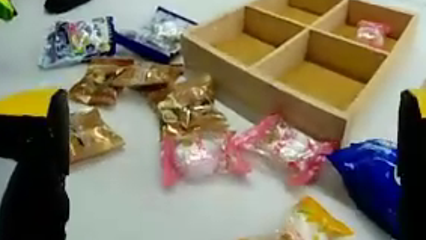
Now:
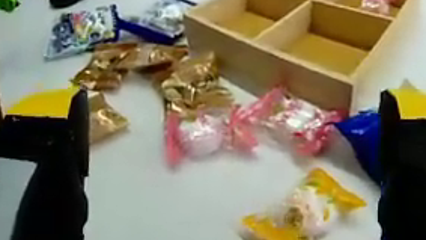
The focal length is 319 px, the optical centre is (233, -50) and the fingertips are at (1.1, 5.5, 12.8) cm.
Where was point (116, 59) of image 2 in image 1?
[112, 75]
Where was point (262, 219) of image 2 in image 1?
out of view
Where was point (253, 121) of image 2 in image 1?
[248, 148]
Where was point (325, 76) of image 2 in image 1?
[320, 109]
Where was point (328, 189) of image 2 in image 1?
[319, 218]
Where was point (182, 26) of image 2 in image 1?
[179, 45]
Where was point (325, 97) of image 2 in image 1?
[319, 129]
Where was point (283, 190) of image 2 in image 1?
[275, 216]
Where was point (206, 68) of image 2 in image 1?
[203, 91]
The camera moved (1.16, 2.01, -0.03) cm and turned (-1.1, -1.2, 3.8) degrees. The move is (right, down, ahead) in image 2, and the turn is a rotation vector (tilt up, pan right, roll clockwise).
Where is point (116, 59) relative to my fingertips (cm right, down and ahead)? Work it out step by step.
Same point in image 1: (112, 75)
Lens distortion: too large to triangulate
Depth ~ 32.0 cm
Right of the camera ~ -12.9 cm
Down from the camera ~ 12.1 cm
From the fingertips = (right, down, depth) - fingertips = (-12.9, 12.1, 32.0) - (1.1, 5.5, 12.8) = (-14.0, 6.6, 19.2) cm
Between the fingers? no
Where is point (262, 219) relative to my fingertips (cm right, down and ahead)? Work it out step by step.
Same point in image 1: out of view, so can't triangulate
Depth ~ 13.6 cm
Right of the camera ~ 1.7 cm
Down from the camera ~ 15.7 cm
From the fingertips = (right, down, depth) - fingertips = (1.7, 15.7, 13.6) - (1.1, 5.5, 12.8) = (0.6, 10.2, 0.8) cm
Between the fingers? no
